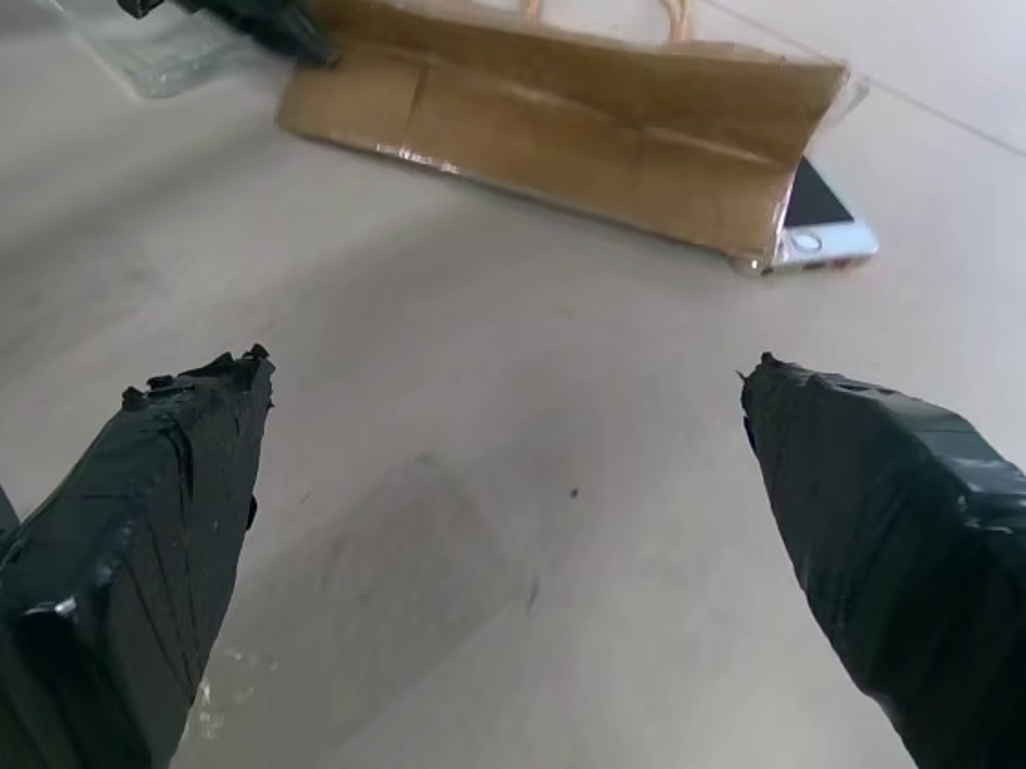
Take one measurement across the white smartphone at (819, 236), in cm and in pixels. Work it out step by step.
True size ≈ 2.9 cm
Endpoints: (784, 218), (865, 260)
Size in pixels = √((865 − 784)² + (260 − 218)²) = 91 px
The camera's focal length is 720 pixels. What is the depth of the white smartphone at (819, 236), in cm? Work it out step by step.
Distance = focal length × true size ÷ size in pixels = 720 × 2.9 ÷ 91 = 22.9 cm
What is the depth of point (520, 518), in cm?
18.8
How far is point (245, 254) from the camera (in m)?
0.253
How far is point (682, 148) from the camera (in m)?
0.259
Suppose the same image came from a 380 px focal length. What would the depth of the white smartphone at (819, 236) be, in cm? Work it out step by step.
Distance = focal length × true size ÷ size in pixels = 380 × 2.9 ÷ 91 = 12.1 cm
